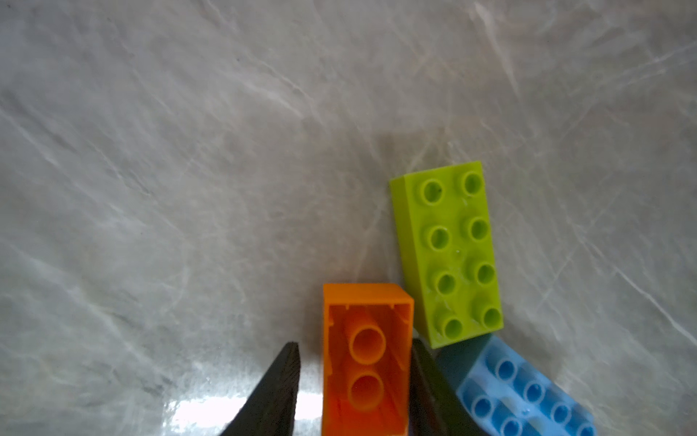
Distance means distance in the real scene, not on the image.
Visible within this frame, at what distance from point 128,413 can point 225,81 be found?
0.129 metres

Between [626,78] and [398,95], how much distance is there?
126mm

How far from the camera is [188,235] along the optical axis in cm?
9.8

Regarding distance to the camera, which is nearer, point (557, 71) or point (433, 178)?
point (433, 178)

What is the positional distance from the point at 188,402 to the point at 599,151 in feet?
0.729

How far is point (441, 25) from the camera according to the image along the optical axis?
111 mm

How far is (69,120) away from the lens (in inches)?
3.55

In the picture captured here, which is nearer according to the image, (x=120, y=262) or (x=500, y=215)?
(x=120, y=262)

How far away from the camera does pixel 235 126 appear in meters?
0.099

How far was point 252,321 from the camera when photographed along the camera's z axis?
103 mm

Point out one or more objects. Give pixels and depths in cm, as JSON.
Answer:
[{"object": "overturned orange plastic brick", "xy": [365, 362], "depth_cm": 8.6}, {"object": "grey marble-patterned tabletop", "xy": [188, 150], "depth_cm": 9.7}]

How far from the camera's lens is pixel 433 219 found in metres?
0.093

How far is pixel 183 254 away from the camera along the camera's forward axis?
0.098 m

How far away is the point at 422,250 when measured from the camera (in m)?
0.092

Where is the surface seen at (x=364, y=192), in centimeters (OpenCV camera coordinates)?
(0.8, -1.0, 10.8)

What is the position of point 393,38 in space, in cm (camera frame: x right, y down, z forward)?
(2.1, -7.3, 10.8)

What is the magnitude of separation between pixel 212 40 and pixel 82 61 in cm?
4.6
